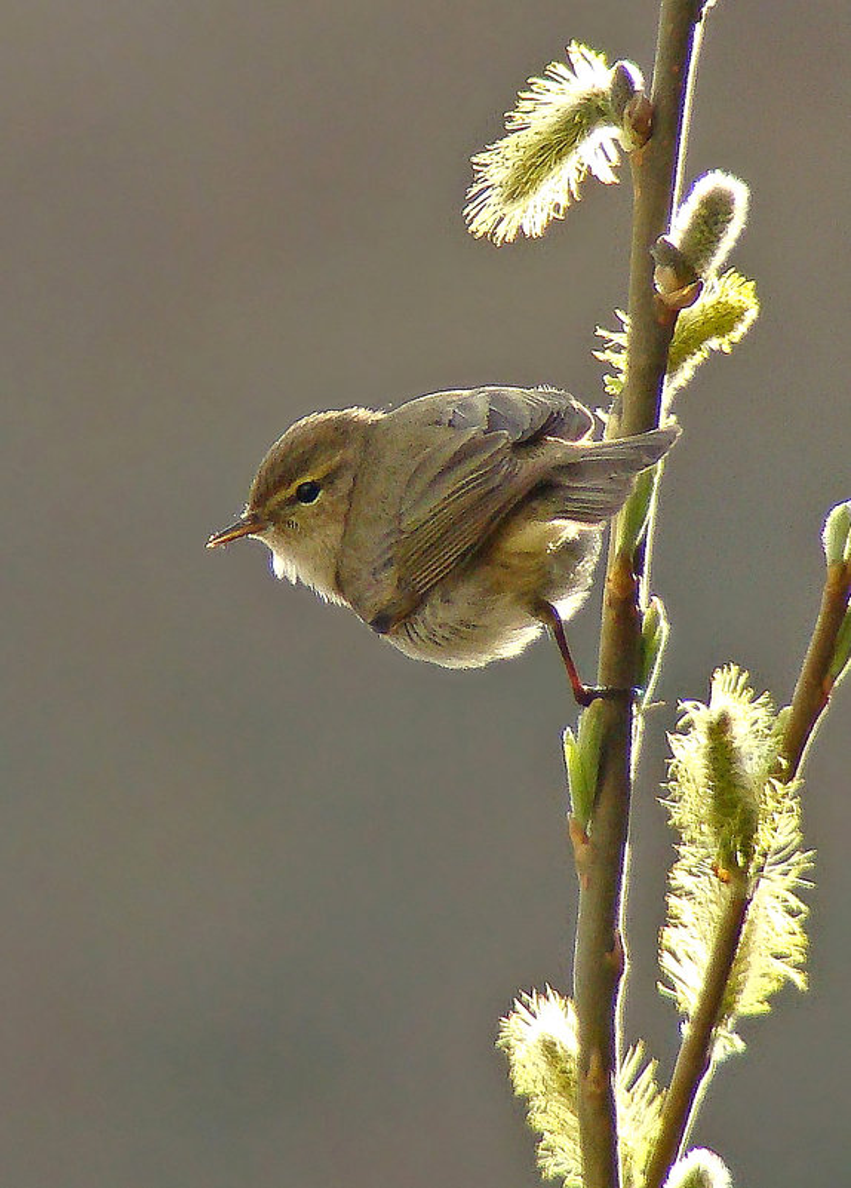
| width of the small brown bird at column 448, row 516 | 2.3 inches. |
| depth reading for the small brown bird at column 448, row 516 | 17.4 inches. |
